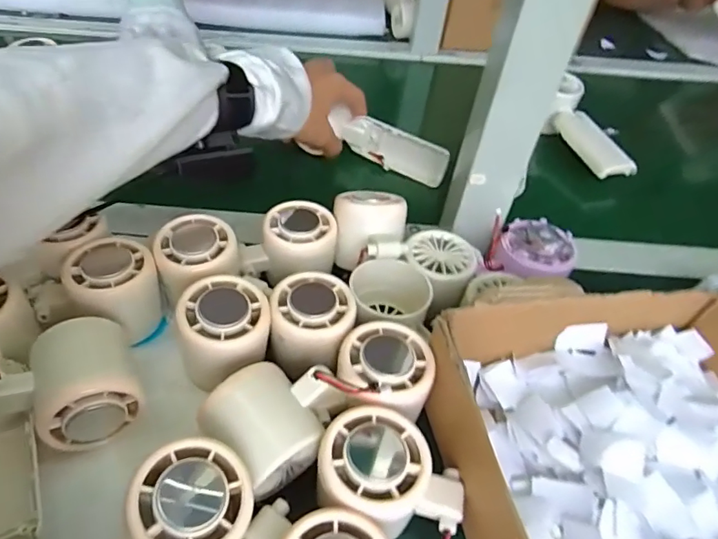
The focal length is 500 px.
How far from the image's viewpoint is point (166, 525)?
0.21 meters

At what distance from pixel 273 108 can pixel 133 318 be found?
0.626 ft

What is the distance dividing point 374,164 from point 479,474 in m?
0.35

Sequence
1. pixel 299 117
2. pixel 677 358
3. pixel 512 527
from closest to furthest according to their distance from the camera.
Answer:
pixel 512 527
pixel 677 358
pixel 299 117

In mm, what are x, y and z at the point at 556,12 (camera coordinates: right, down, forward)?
(114, -150, 304)

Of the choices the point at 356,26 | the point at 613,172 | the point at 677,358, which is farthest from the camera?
the point at 356,26

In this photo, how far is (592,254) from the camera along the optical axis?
46.5cm

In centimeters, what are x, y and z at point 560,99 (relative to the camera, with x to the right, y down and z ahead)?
(22.3, -19.0, 58.1)

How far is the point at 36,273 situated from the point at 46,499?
14.4 cm

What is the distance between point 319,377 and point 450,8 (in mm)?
646

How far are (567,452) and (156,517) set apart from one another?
0.22m

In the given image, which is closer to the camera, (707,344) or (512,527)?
(512,527)

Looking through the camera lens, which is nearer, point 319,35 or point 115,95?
point 115,95

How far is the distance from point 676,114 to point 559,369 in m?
0.78

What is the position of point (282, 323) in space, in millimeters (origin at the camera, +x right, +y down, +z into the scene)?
(-48, 34, 309)

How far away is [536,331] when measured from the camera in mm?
336

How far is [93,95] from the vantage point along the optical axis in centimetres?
26.7

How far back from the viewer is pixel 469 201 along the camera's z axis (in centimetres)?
39.7

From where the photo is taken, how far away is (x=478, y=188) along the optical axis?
390 millimetres

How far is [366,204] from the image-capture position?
14.66 inches

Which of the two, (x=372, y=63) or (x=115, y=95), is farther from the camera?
(x=372, y=63)

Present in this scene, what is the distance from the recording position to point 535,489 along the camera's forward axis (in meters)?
0.28

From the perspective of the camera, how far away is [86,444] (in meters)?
0.27
